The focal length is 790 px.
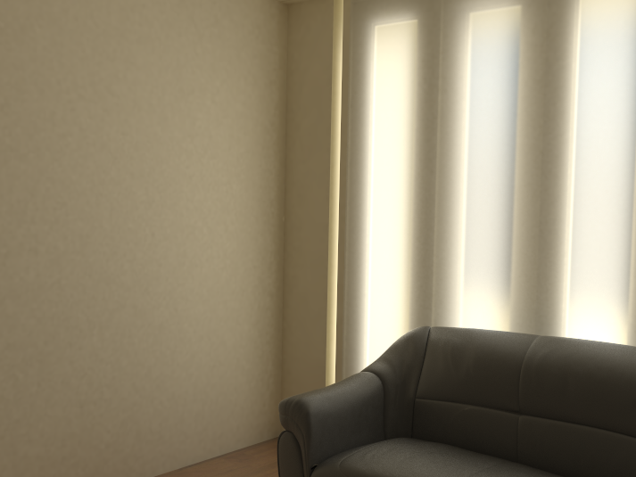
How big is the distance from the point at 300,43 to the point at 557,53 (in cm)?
157

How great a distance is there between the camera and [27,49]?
3.41 m

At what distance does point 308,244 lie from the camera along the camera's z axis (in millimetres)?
4624

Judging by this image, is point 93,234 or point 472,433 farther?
point 93,234

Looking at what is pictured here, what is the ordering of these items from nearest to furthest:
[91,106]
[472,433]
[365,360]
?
1. [472,433]
2. [91,106]
3. [365,360]

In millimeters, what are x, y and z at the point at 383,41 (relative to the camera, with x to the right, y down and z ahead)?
(341, -1040, 4196)

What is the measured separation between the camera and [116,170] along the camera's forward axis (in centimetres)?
381

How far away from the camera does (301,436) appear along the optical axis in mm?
3291

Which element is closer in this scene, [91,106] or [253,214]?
[91,106]

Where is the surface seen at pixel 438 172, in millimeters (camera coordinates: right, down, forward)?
(601, -332, 4016)

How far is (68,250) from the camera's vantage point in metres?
3.63

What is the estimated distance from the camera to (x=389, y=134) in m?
4.20

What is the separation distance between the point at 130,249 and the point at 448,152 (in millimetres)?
1653

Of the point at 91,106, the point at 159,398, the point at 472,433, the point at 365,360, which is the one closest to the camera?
the point at 472,433

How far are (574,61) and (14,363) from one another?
9.24ft

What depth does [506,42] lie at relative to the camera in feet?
12.3

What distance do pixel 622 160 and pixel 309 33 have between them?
1.94m

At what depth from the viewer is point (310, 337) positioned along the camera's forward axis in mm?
4644

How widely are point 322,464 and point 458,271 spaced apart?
1235 mm

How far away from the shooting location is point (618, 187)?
3447 mm

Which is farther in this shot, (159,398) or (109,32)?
(159,398)

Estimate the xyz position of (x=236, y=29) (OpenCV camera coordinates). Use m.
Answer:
(-0.45, -1.16, 4.35)

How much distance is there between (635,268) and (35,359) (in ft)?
8.71
